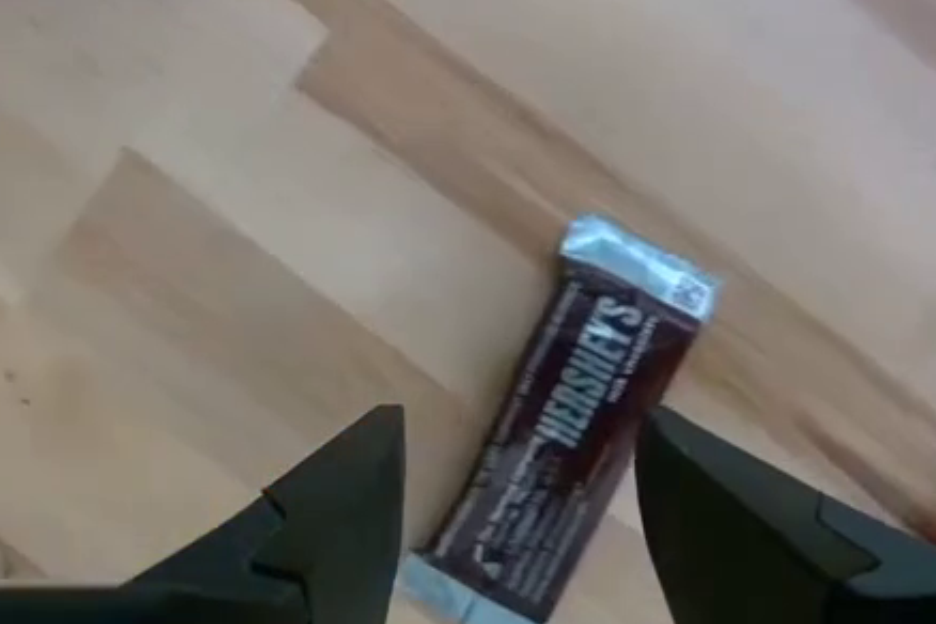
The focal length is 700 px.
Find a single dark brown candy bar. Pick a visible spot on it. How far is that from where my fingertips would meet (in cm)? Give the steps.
Where the fingertips would meet: pixel (539, 447), depth: about 10.9 cm
Single dark brown candy bar: pixel (578, 430), depth: about 14.0 cm
Ahead = object depth - fingertip depth = 14.0 - 10.9 = 3.1 cm
Right of the fingertips: about 1.1 cm
Down from the fingertips: about 0.2 cm
Total distance = sqrt(ahead^2 + right^2 + down^2) = sqrt(3.1^2 + 1.1^2 + 0.2^2) = 3.3 cm
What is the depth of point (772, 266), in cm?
14.9
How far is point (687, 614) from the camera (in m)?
0.089
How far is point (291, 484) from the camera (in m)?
0.078
